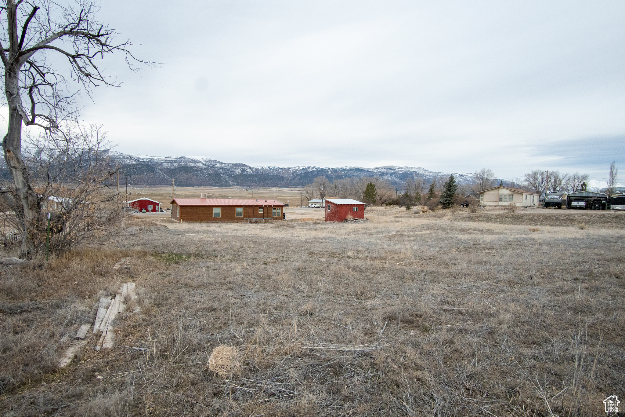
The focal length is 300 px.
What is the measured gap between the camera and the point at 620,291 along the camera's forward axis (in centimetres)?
673

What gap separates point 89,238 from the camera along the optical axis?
9.43m

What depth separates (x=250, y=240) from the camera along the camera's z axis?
1691 cm

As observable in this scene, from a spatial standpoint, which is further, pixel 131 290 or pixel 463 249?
pixel 463 249

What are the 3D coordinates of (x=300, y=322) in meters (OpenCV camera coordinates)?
(-0.20, 1.86, 4.94)

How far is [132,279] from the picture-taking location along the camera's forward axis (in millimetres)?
7340

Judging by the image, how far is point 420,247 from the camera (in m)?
14.8

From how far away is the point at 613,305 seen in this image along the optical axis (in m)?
5.74

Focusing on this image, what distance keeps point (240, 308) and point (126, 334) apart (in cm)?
180

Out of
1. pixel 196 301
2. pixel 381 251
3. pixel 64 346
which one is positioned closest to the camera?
pixel 64 346

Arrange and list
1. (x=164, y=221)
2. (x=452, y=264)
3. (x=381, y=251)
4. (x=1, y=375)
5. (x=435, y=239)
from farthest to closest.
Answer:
1. (x=164, y=221)
2. (x=435, y=239)
3. (x=381, y=251)
4. (x=452, y=264)
5. (x=1, y=375)

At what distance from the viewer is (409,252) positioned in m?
12.4

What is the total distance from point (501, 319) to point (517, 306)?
0.97m

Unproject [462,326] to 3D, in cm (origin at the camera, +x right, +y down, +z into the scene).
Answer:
(238, 186, 477)

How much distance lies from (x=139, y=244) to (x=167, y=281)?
7732mm

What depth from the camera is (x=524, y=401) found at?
2.94 meters

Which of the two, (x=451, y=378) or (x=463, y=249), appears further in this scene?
(x=463, y=249)

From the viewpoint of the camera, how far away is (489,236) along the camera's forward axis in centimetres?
1958

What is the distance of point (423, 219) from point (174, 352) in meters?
37.4

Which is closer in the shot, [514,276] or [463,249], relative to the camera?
[514,276]

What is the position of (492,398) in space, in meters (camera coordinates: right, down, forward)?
(1.81, 1.91, 3.03)

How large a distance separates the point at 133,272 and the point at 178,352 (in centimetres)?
516

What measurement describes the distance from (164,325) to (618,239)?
21.7 m
